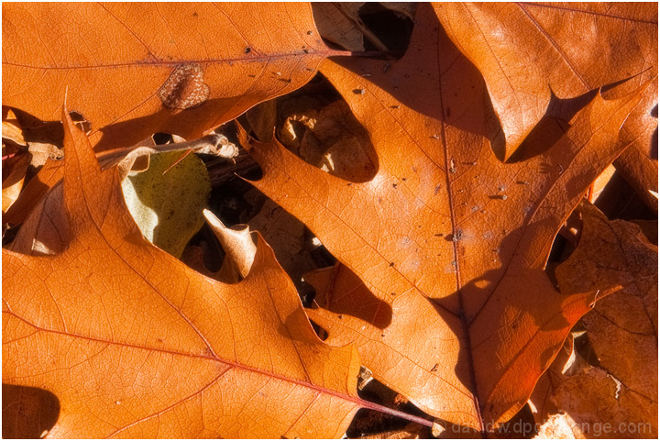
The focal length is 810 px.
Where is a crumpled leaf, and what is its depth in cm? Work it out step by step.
Position in the image: (169, 200)
Edges: (162, 248), (173, 151)
Size in the image = √((173 - 162)² + (248 - 151)²) = 98 px
Real size ≈ 2.7 cm
Depth = focal length × real size / size in the image = 810 × 2.7 / 98 = 22.3 cm
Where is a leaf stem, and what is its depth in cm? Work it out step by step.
Position in the image: (396, 413)
Edges: (361, 402), (433, 424)
Size in the image = √((433 - 361)² + (424 - 402)²) = 75 px
Real size ≈ 1.9 cm
Depth = focal length × real size / size in the image = 810 × 1.9 / 75 = 20.5 cm
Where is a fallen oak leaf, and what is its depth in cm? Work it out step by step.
Position in the image: (616, 322)
Edges: (594, 206), (621, 435)
Size in the image = √((621 - 594)² + (435 - 206)²) = 231 px
Real size ≈ 6.0 cm
Depth = focal length × real size / size in the image = 810 × 6.0 / 231 = 21.0 cm
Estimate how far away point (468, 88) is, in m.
0.201
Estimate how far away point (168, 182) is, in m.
0.224
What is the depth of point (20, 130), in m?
0.225
